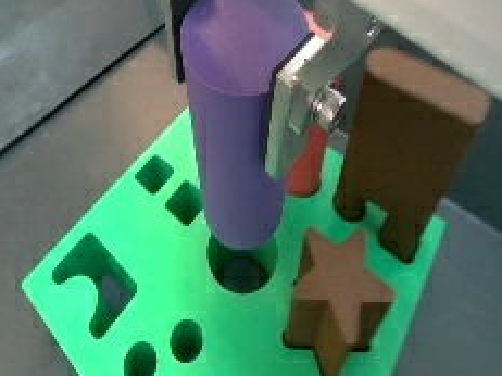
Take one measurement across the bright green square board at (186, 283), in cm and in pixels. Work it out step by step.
True span ≈ 24.6 cm
Edges: (63, 238), (396, 359)
Span in pixels = √((396 - 63)² + (359 - 238)²) = 354 px
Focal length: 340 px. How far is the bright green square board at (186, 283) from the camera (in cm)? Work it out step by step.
Depth = focal length · true span / span in pixels = 340 · 24.6 / 354 = 23.6 cm
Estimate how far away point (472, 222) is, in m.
0.311
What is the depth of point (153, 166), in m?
0.314
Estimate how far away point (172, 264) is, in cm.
25.2
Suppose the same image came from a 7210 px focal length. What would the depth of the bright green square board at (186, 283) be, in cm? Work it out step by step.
Depth = focal length · true span / span in pixels = 7210 · 24.6 / 354 = 501.0 cm
